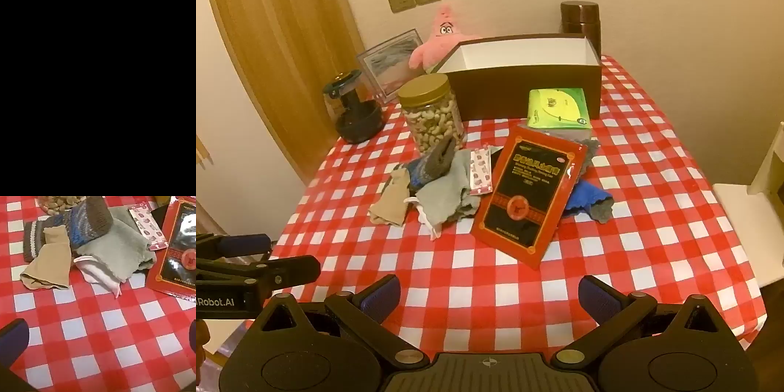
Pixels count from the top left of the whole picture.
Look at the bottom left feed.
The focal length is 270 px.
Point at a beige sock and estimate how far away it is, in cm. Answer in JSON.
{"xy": [47, 262], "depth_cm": 36.6}
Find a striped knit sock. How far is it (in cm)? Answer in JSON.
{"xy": [68, 222], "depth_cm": 41.3}
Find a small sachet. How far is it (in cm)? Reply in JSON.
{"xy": [148, 225], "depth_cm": 40.1}
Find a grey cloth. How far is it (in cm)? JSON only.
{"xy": [120, 248], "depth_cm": 38.3}
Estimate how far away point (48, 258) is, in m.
0.369
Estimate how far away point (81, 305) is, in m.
0.357
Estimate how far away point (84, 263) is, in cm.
38.0
